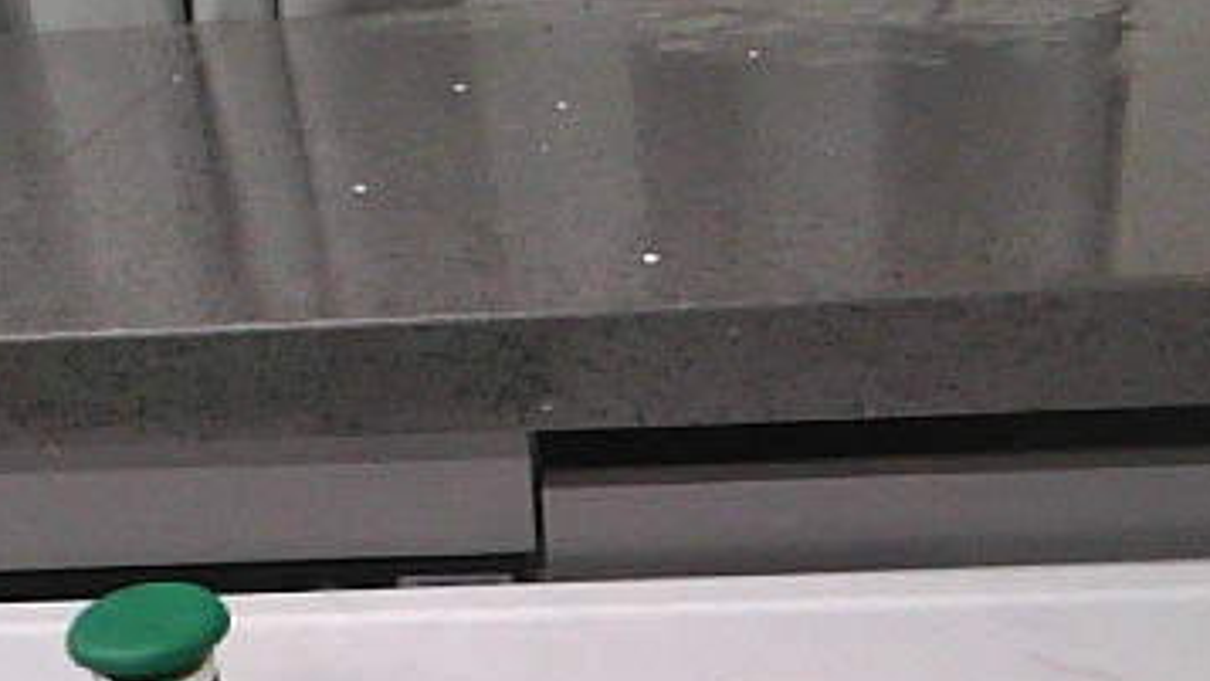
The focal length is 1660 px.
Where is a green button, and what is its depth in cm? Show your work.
Position in the image: (144, 631)
Endpoints: (69, 633), (225, 633)
Size in the image = 225 - 69 = 156 px
Real size: about 3.7 cm
Depth = focal length * real size / size in the image = 1660 * 3.7 / 156 = 39.4 cm
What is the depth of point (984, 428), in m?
0.533
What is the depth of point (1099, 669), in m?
0.485
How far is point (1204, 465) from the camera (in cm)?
52.9
